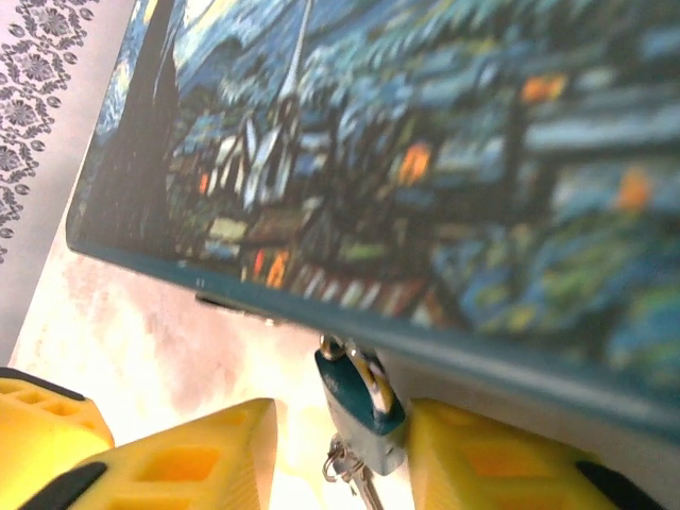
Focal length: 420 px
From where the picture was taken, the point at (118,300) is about twenty-nine centimetres away.
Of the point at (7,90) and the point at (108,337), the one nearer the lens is the point at (108,337).
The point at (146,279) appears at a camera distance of twenty-seven centimetres.
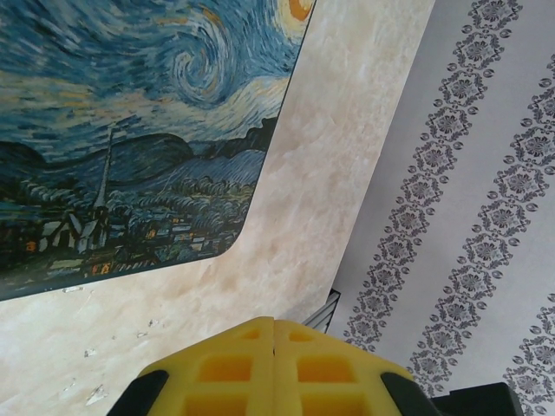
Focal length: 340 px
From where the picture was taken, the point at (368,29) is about thirty-six centimetres away.
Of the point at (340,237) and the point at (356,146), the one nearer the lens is the point at (356,146).
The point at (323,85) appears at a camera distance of thirty-two centimetres.
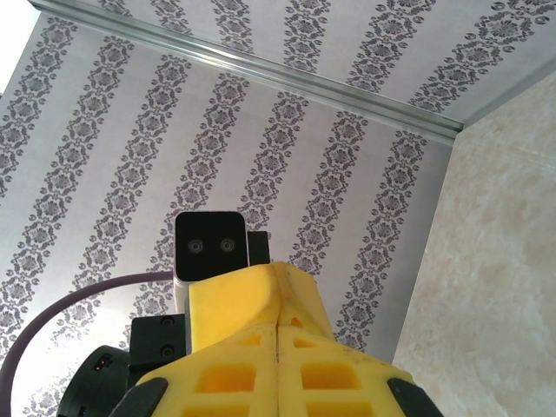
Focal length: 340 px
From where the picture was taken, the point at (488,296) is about forty-one centimetres away.
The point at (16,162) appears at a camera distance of seventy-two centimetres.
